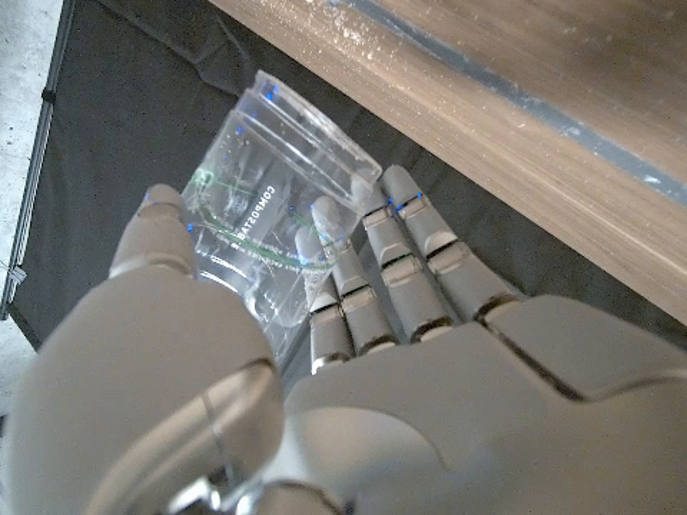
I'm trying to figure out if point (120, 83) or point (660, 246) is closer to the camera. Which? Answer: point (660, 246)
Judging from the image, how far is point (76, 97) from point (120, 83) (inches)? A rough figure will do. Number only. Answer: 6
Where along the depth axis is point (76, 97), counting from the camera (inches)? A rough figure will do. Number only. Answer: 26
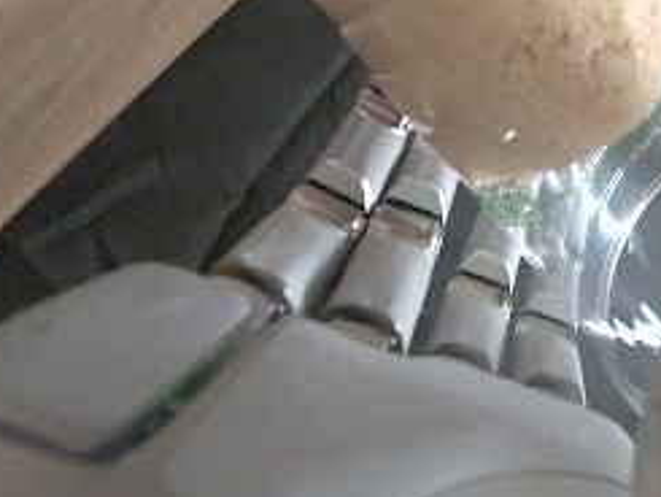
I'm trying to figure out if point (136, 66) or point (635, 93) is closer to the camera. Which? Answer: point (635, 93)
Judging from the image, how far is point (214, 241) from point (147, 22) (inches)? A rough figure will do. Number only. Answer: 6
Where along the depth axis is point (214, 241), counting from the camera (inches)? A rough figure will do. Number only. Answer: 19
